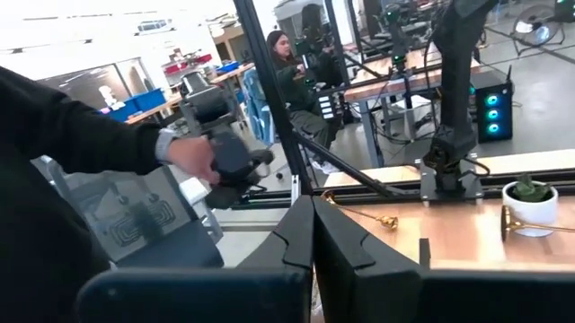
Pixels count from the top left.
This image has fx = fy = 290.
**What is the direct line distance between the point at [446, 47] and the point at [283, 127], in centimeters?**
About 39.2 centimeters.

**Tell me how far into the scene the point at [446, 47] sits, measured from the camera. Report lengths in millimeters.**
About 541 millimeters.

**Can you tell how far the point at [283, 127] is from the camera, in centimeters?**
About 74.6 centimeters.

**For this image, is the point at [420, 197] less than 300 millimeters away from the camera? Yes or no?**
No.

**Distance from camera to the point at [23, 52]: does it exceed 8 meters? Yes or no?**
No.

